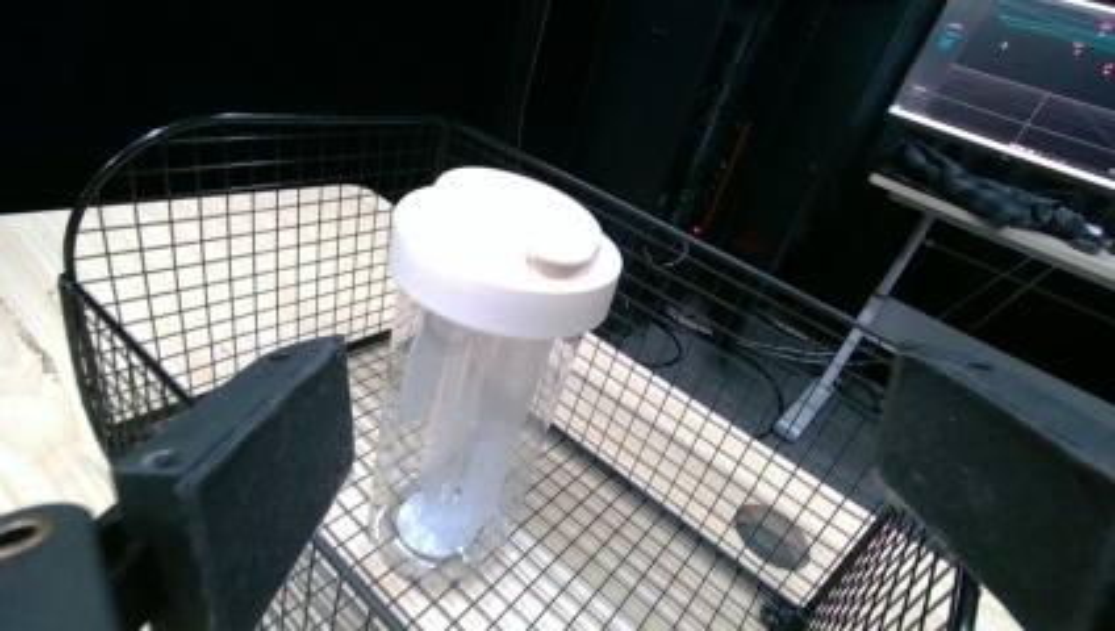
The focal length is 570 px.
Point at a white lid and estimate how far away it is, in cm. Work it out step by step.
Position in the image: (506, 258)
Endpoints: (393, 217), (615, 291)
Size in the image = √((615 - 393)² + (291 - 217)²) = 234 px
True size ≈ 8.0 cm
Distance from the camera = focal length · true size / size in the image = 570 · 8.0 / 234 = 19.5 cm
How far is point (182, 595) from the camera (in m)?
0.057
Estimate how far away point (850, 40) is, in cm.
132.4
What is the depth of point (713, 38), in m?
1.366
